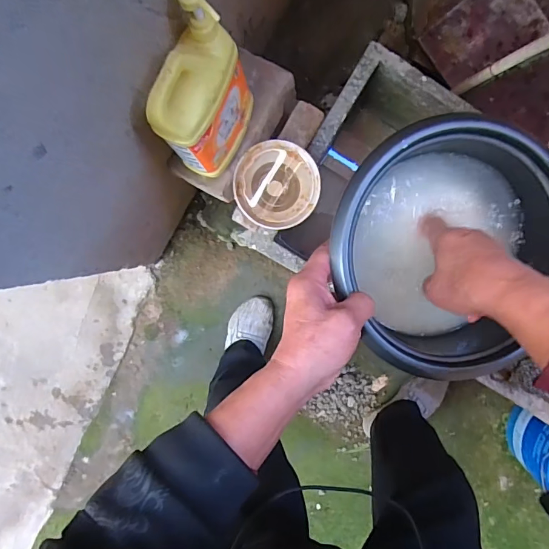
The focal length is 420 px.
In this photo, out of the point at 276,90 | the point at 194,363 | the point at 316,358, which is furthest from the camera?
the point at 194,363

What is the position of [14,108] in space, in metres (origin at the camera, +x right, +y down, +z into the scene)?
(-0.197, -0.125, 0.343)

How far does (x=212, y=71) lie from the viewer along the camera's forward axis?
0.52 metres

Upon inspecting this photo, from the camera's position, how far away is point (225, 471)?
0.979ft

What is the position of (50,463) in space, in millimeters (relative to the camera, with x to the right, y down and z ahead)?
(-573, 487, 1090)

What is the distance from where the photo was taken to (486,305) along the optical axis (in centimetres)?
33.5

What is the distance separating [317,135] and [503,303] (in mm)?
487

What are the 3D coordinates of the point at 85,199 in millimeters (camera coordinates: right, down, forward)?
(-217, -85, 508)

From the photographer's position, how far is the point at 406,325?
460 mm

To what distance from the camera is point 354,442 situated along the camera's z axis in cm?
105.2

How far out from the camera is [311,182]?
693mm

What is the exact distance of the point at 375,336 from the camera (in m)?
0.38

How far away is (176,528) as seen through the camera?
27.3 cm

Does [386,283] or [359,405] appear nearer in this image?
[386,283]

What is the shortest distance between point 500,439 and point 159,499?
974 millimetres

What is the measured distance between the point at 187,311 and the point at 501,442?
826 mm

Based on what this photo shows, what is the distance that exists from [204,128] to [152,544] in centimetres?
44.9

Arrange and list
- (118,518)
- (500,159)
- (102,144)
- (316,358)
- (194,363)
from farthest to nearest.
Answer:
(194,363)
(102,144)
(500,159)
(316,358)
(118,518)

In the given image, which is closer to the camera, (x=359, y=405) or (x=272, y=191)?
(x=272, y=191)

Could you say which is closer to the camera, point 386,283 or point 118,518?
point 118,518

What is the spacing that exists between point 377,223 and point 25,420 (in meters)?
1.07

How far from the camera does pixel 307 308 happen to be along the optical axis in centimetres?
33.7

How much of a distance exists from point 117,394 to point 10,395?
261 millimetres
